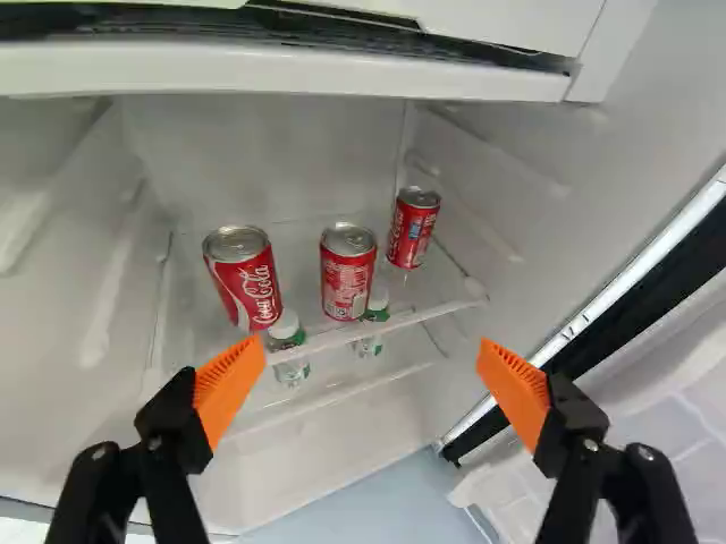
Q1. If I'm looking through this camera, how far away is the spot at pixel (247, 330)?
A1. About 0.292 m

Q2. If I'm looking through this camera, how far away is the spot at pixel (324, 209)?
A2. About 0.471 m

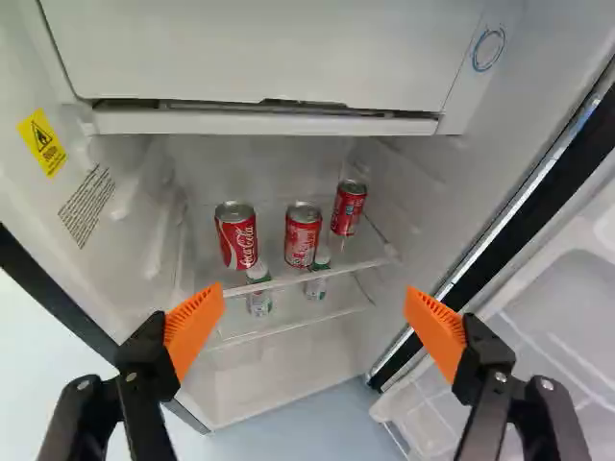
Q3. If I'm looking through this camera, how far away is the spot at pixel (485, 410)?
A3. About 0.089 m

Q4. If I'm looking through this camera, how far away is the spot at pixel (501, 85)?
A4. About 0.245 m

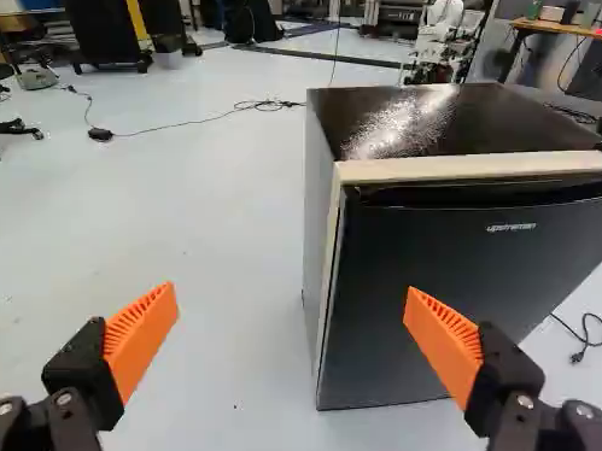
Q5. If I'm looking through this camera, how far away is the spot at pixel (264, 154)?
A5. About 2.053 m

Q6. If I'm looking through this camera, how far away is the spot at pixel (503, 413)?
A6. About 0.098 m

